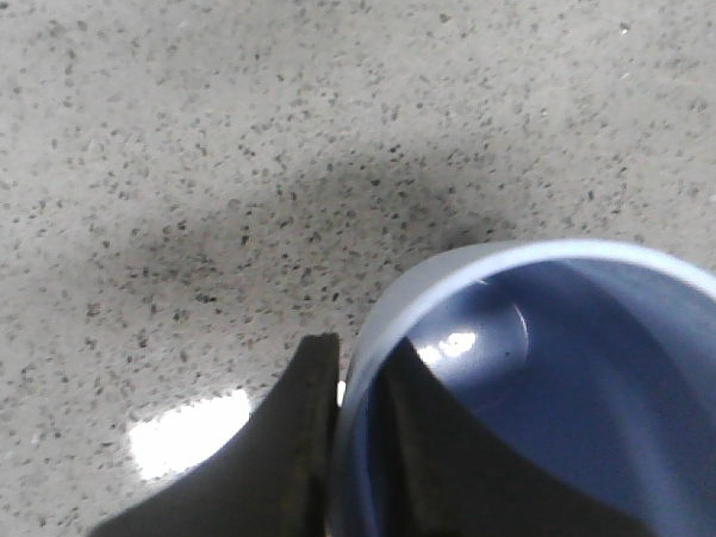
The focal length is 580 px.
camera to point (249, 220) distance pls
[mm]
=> 191
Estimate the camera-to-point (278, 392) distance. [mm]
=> 96
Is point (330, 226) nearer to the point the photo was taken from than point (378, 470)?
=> no
